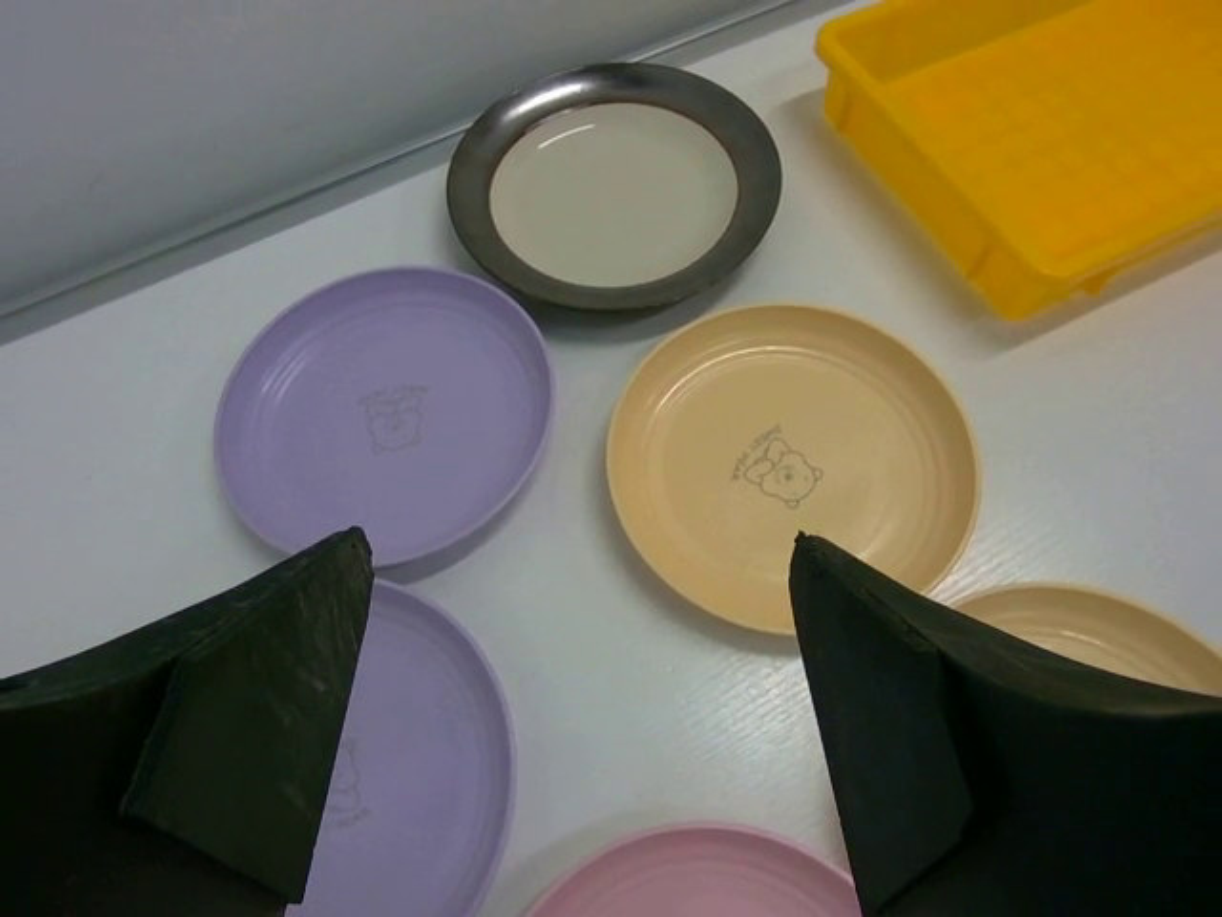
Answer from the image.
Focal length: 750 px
To move the plastic bin at x=1045, y=132 toward the middle of the image, do I slide it left or right?
left

Sliding the plastic bin at x=1045, y=132 straight sideways out of the frame, which way is the longer trip, left or right?
left

